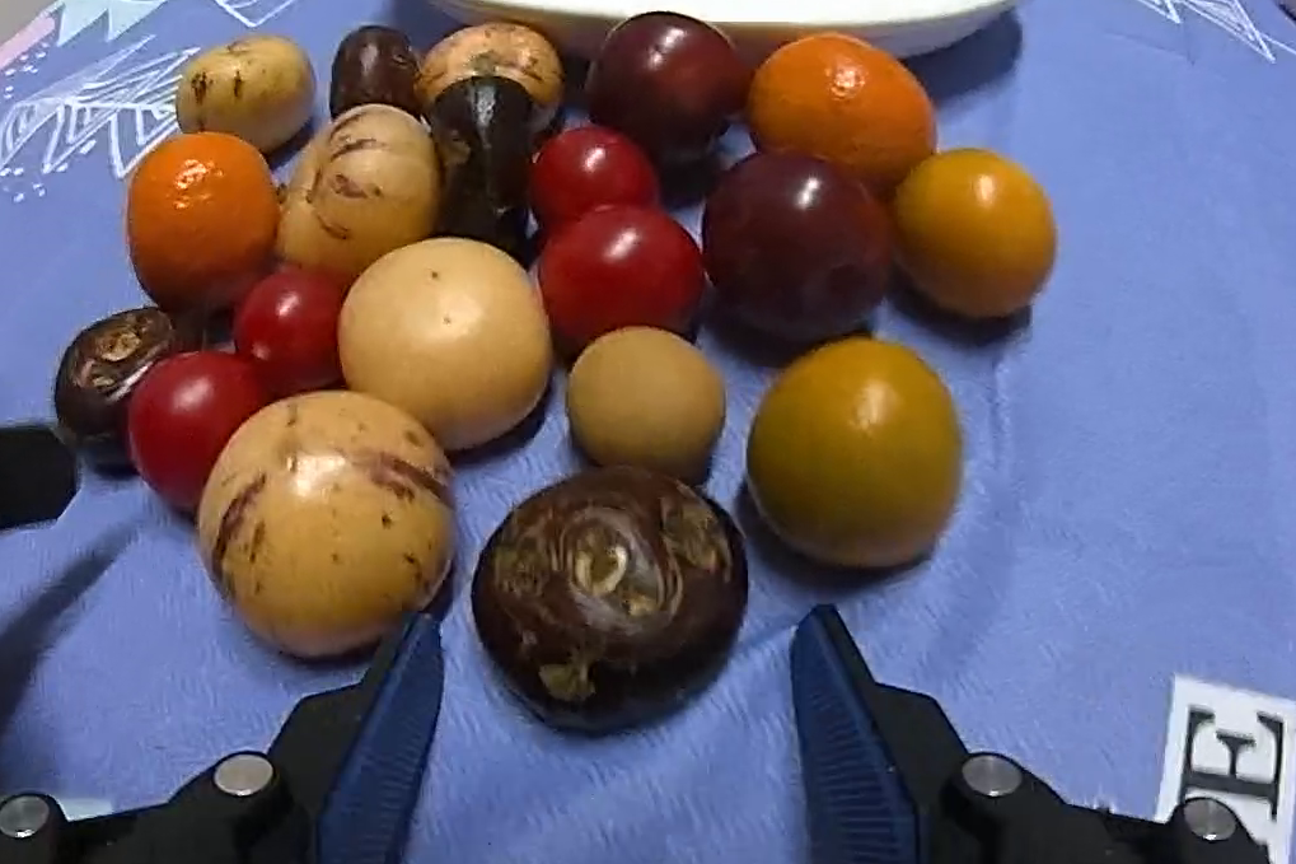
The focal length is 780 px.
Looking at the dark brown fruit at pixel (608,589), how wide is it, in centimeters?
4.2

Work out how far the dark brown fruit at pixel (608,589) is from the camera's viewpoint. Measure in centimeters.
11.1

